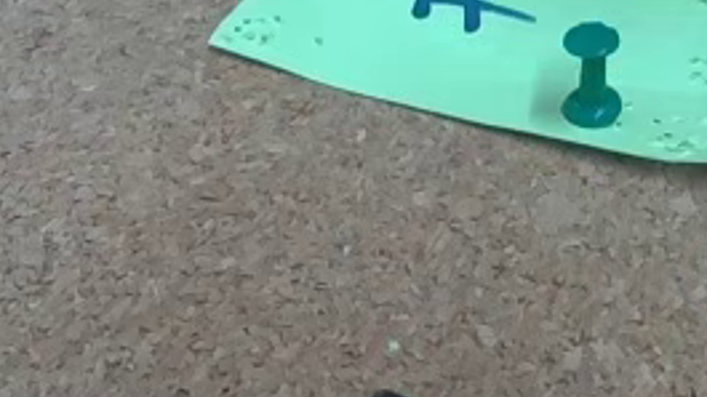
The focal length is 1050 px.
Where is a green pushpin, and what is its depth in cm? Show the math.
Pixel: (590, 107)
Opposite edges: (592, 22), (592, 126)
Span in the image = 126 − 22 = 104 px
Real span ≈ 1.4 cm
Depth = focal length × real span / span in the image = 1050 × 1.4 / 104 = 14.1 cm
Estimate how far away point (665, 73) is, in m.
0.150
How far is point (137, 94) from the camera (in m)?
0.148
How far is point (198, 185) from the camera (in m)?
0.135
